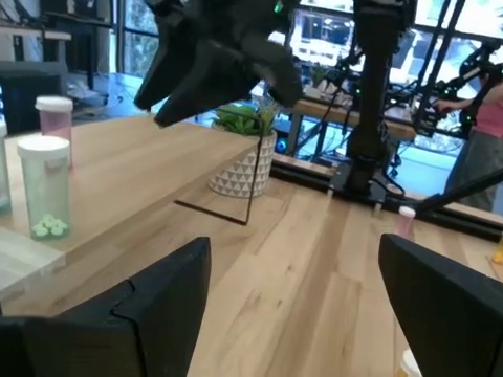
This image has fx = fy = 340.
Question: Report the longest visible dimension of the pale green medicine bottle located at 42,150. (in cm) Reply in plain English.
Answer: It comes to about 6.5 centimeters.

